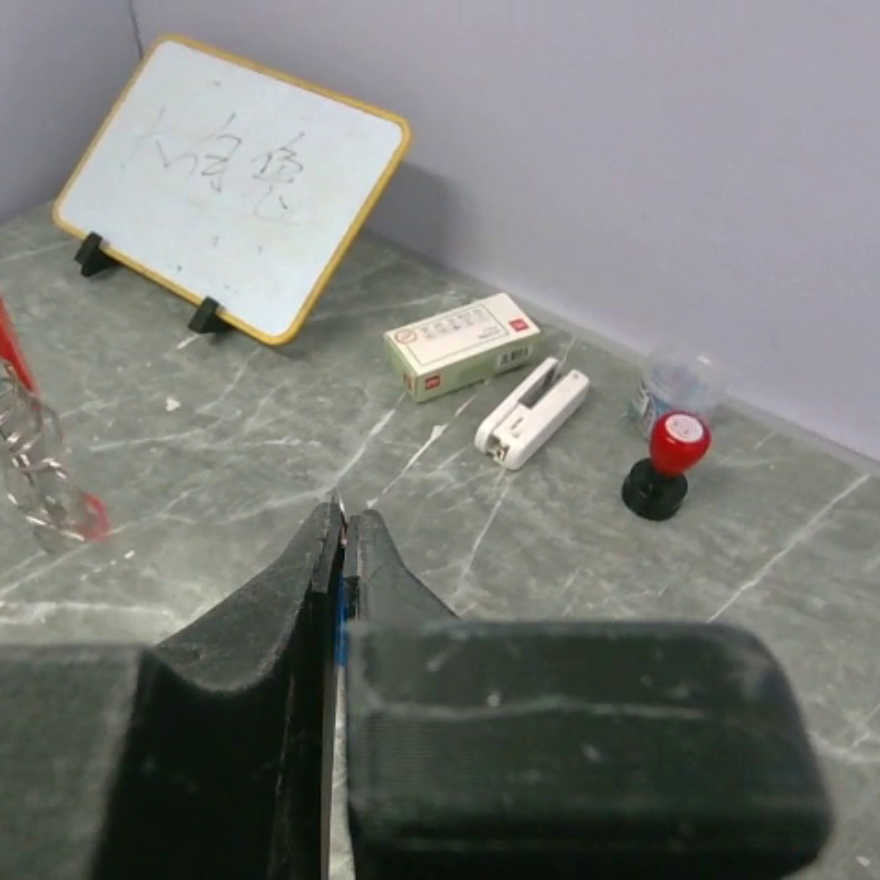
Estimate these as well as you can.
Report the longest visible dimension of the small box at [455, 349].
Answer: 11.7 centimeters.
